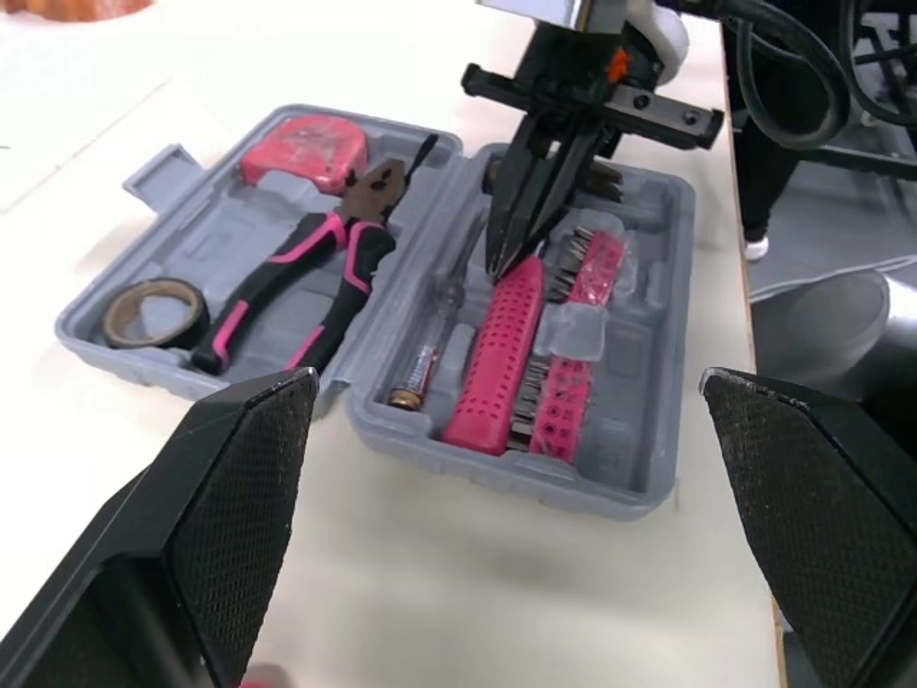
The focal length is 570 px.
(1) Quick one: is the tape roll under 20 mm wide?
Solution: no
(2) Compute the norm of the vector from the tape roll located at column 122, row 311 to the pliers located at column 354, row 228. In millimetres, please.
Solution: 108 mm
